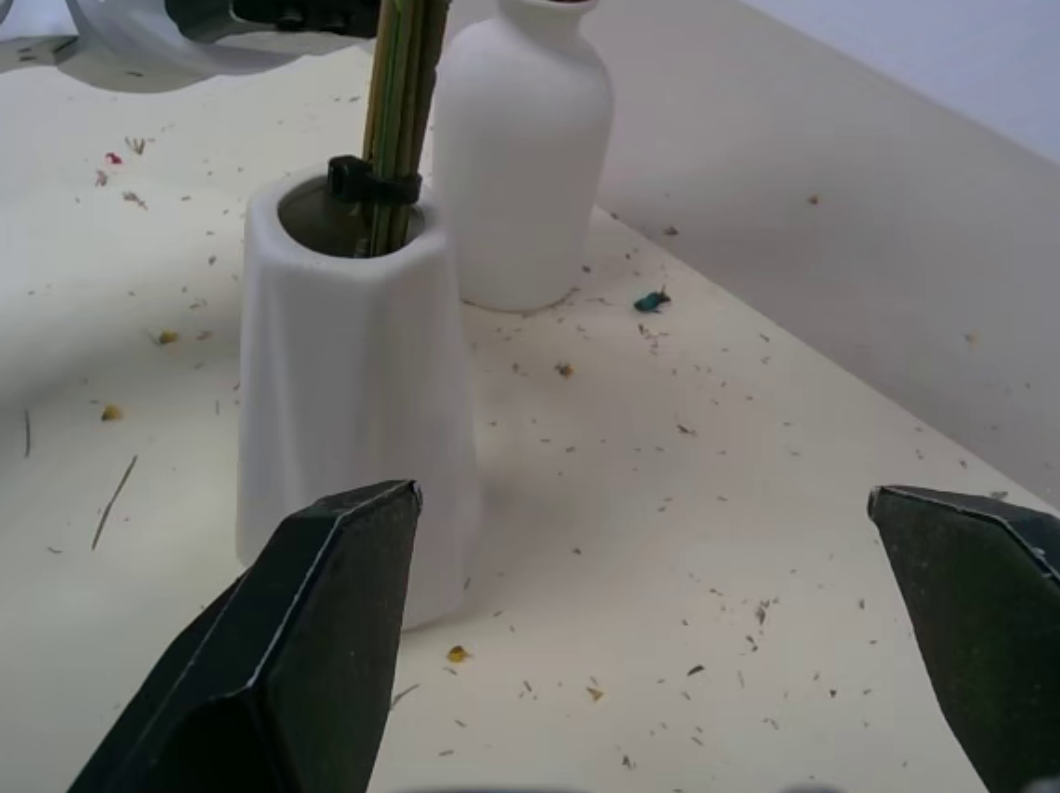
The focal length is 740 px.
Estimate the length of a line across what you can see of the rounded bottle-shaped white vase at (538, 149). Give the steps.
Actual size: about 7.3 cm
Edges: (435, 144), (605, 153)
Size in pixels = sqrt((605 - 435)^2 + (153 - 144)^2) = 170 px
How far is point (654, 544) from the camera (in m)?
0.295
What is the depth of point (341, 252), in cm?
17.2
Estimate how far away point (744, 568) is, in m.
0.297
